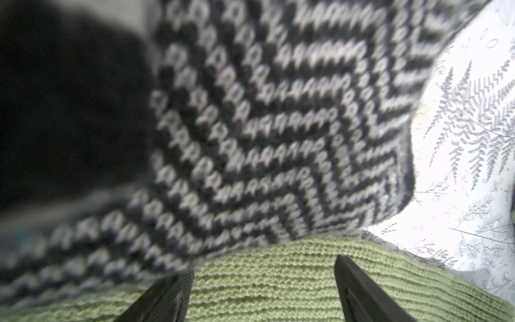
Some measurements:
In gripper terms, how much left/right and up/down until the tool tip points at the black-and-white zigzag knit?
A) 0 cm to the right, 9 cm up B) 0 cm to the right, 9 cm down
A) 0 cm to the right, 9 cm up
